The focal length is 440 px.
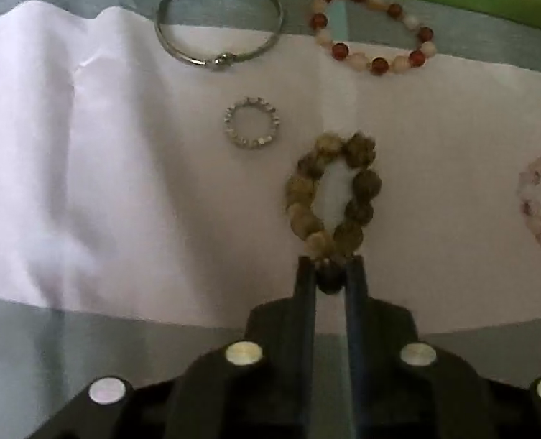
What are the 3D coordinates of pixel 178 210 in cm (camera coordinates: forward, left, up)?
(16.3, 3.4, 0.3)

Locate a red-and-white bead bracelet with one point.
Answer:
(374,39)

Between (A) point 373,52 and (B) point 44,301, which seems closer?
(B) point 44,301

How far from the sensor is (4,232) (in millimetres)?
153

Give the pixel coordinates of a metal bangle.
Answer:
(218, 21)

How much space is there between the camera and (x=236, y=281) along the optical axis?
15.9cm

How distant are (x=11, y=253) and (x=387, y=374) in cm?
14.3

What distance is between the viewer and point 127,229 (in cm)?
15.9

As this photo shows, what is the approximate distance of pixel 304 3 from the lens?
0.646 feet

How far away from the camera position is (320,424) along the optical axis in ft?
0.479

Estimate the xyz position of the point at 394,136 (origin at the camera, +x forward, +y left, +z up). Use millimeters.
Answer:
(181, -53, 35)

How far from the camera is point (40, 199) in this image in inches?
6.20

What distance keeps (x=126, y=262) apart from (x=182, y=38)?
0.102 m

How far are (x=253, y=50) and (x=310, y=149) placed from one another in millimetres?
54

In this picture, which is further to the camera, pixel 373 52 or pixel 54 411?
pixel 373 52

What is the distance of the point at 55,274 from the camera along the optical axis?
151 millimetres

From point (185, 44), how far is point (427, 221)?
13.0cm

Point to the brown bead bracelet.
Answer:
(335, 197)

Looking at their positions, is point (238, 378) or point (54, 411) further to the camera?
point (54, 411)

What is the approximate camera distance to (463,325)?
16.0 cm
